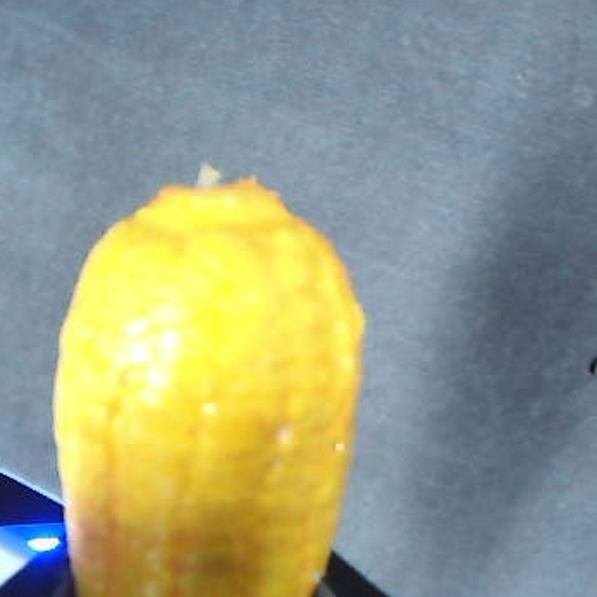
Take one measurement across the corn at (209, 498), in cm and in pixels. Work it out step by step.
Real size ~ 3.8 cm
Endpoints: (64, 498), (343, 498)
Apparent size = 343 - 64 = 279 px
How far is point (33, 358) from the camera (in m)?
0.319
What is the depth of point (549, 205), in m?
0.279
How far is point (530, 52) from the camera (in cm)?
28.2
